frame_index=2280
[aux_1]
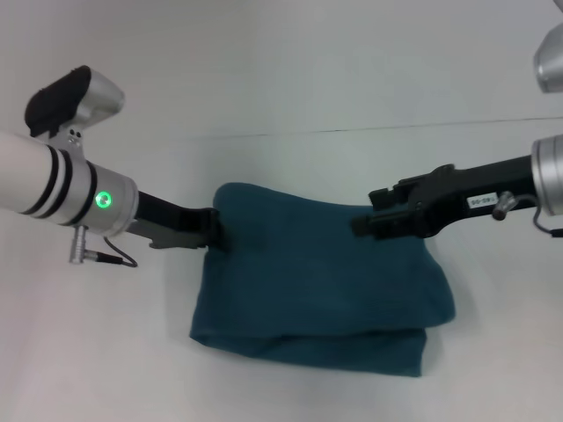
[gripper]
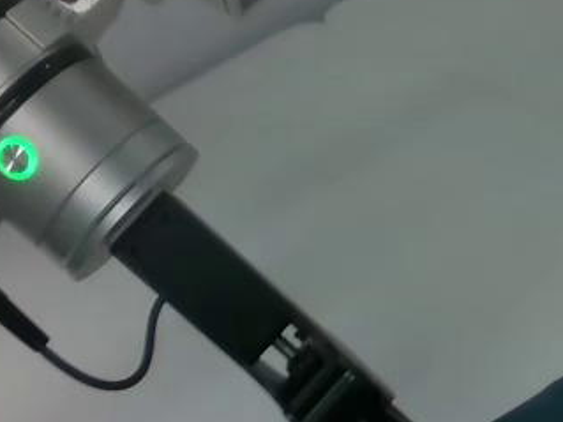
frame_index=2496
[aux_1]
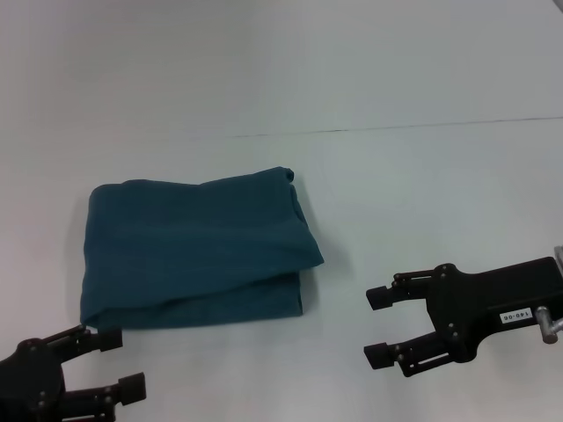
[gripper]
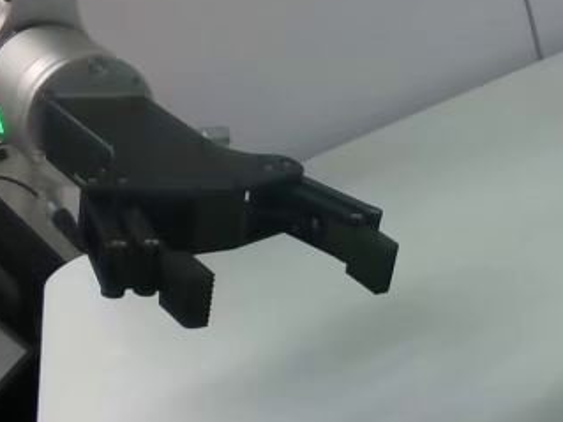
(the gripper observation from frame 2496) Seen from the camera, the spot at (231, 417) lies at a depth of 56.6 centimetres.
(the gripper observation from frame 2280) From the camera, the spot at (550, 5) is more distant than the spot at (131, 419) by 22.4 centimetres.
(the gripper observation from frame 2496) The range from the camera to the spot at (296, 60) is 82.4 centimetres.
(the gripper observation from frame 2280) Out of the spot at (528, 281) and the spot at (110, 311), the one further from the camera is the spot at (110, 311).
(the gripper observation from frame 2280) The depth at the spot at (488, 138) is 65.3 centimetres.
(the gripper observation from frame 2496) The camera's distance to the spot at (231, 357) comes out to 62.2 centimetres.
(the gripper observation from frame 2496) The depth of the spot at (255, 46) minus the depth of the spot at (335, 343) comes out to 22.1 centimetres.
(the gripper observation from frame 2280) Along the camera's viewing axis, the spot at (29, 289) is 67.7 centimetres out.
